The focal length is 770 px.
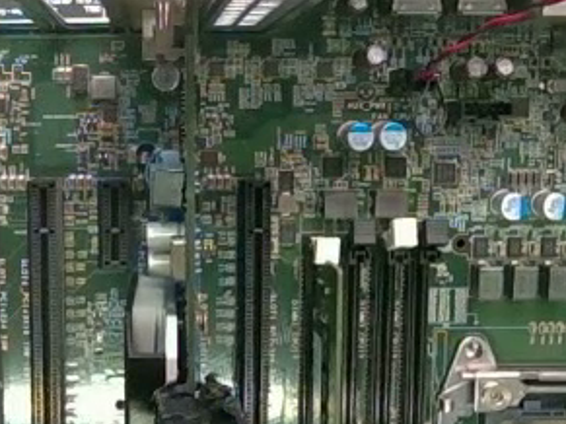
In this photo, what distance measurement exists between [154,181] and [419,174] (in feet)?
0.31

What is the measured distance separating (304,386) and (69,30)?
127mm

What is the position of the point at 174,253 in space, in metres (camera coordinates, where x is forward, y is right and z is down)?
(0.170, -0.024, 0.009)

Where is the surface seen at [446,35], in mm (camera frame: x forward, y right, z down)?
(232, 47, -52)

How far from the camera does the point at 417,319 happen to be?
0.790 ft

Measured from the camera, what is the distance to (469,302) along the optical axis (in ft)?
0.80

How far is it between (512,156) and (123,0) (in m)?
0.13

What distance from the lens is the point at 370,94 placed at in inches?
9.12

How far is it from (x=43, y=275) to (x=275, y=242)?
7.0 cm

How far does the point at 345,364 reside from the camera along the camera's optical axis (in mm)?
238

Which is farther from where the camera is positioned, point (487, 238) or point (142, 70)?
point (487, 238)

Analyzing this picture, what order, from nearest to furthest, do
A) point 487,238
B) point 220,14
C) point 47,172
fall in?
point 220,14 → point 47,172 → point 487,238

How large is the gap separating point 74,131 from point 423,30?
4.14 inches

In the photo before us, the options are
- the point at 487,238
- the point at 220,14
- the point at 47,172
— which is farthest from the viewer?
the point at 487,238

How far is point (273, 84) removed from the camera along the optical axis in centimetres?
22.7

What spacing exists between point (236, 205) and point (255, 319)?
35mm

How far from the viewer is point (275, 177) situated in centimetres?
23.0

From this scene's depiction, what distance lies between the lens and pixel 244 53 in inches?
8.83

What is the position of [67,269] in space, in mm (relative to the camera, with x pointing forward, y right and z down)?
(223, -64, 17)

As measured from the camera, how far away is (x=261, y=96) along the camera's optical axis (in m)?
0.23

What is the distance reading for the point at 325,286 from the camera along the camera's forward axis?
21.7cm

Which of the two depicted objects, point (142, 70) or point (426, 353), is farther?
point (426, 353)

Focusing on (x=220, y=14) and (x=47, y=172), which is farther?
(x=47, y=172)
